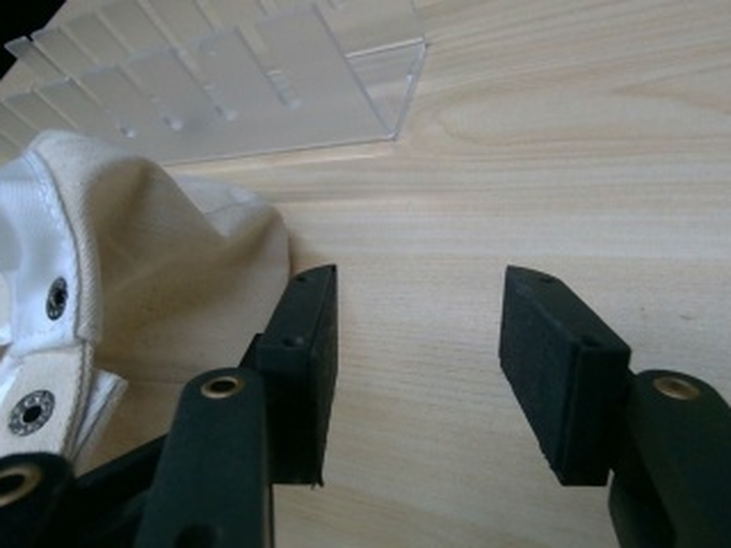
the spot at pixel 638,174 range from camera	16 cm.
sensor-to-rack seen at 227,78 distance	21 cm.
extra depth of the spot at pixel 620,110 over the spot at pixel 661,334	4 cm.
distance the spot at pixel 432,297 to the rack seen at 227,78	13 cm.
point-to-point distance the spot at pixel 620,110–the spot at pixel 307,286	14 cm.
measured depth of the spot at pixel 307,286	9 cm.
